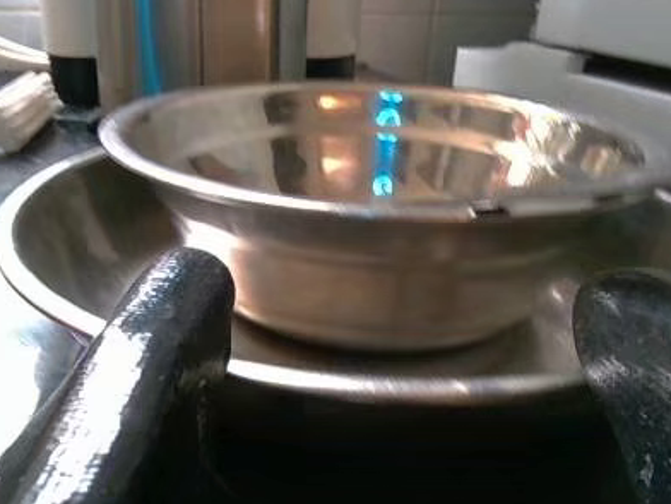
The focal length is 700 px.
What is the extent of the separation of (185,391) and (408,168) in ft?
0.55

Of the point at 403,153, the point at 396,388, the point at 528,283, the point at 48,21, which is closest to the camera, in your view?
the point at 396,388

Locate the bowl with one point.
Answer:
(375, 194)

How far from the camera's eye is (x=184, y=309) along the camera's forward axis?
0.264 ft

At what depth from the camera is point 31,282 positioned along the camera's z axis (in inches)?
5.05

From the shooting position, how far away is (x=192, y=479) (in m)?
0.07

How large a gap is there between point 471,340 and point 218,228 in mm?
69

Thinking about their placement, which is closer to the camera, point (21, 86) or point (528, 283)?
point (528, 283)

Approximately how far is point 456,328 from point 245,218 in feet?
0.19

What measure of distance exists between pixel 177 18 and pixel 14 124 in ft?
0.31

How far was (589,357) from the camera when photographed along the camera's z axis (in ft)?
0.33

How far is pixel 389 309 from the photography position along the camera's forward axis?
158 millimetres

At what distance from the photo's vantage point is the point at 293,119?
23.0 centimetres

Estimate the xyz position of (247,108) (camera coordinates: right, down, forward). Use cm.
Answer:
(-2.9, -4.6, 22.4)

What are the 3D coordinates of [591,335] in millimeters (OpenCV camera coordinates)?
(36, 12, 99)

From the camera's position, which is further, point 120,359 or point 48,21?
point 48,21

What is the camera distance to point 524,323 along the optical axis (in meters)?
0.19

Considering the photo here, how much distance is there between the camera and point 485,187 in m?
0.22
